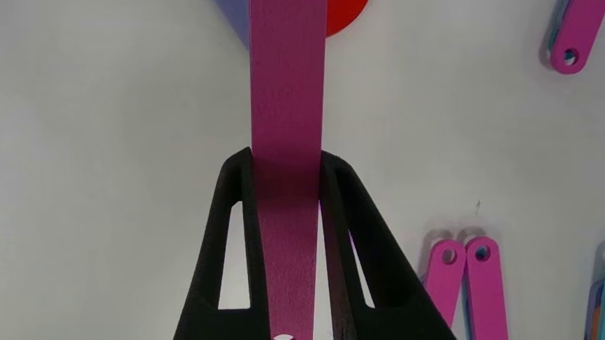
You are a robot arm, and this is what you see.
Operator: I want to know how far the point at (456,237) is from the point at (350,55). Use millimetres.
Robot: 121 millimetres
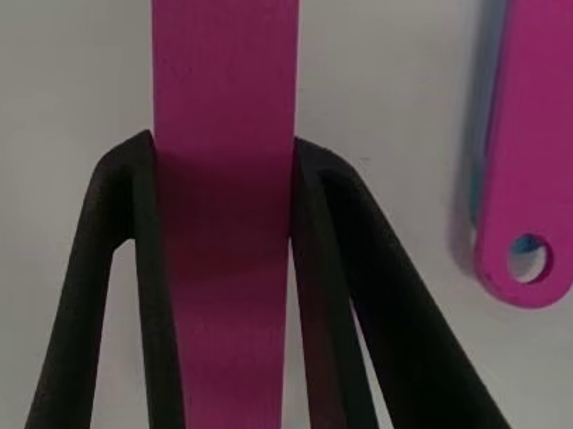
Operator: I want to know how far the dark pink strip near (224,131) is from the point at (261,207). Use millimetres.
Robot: 11 millimetres
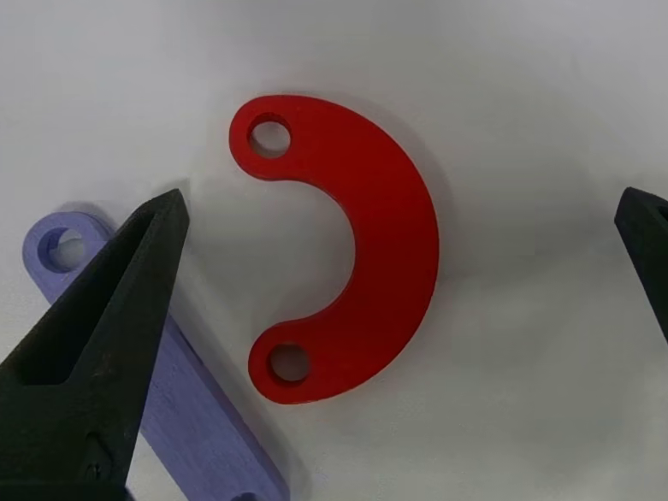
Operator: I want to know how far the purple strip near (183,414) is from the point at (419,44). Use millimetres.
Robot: 100 millimetres
